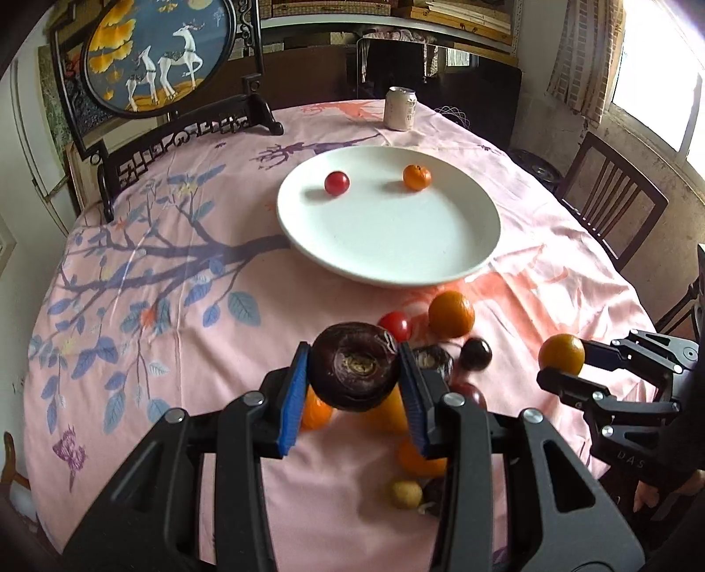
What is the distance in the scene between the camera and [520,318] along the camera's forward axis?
0.23 metres

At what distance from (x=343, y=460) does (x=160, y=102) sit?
58.7cm

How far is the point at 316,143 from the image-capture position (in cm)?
44.2

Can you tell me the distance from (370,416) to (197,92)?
579mm

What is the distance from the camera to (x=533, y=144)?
47.88 inches

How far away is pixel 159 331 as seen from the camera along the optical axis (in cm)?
20.8

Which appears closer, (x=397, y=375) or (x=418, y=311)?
(x=397, y=375)

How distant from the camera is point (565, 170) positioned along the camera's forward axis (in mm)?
1088

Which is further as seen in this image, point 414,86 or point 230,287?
point 414,86

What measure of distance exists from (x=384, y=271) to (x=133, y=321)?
267mm

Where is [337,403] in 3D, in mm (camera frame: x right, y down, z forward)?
(-6, 50, 102)

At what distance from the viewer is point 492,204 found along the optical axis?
29.0 cm

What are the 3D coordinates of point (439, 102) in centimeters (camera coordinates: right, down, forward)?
(78.1, -159.0, 197.3)

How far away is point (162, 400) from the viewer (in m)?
0.17

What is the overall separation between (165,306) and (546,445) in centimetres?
30.0

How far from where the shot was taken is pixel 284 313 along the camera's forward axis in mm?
230

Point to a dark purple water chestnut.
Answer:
[354,372]

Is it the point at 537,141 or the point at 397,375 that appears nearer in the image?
the point at 397,375
